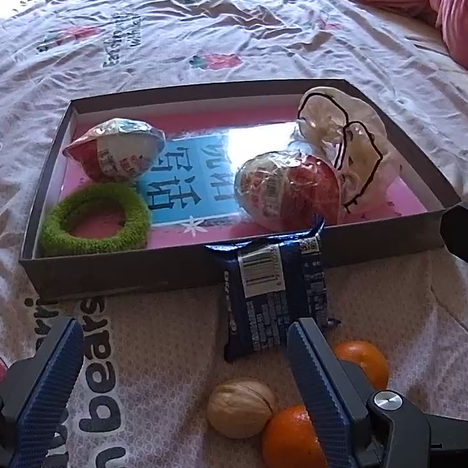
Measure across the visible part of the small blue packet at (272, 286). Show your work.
Physical span ~ 5.8 cm
Edge pixels: (265, 236), (282, 344)
Span in pixels = sqrt((282 - 265)**2 + (344 - 236)**2) = 109 px
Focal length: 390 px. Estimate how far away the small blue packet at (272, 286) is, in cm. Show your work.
Distance = focal length * physical span / span in pixels = 390 * 5.8 / 109 = 20.8 cm
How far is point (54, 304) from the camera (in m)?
0.234
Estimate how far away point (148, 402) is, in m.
0.184
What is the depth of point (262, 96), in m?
0.392
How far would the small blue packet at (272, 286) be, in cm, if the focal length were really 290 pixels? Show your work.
Distance = focal length * physical span / span in pixels = 290 * 5.8 / 109 = 15.4 cm
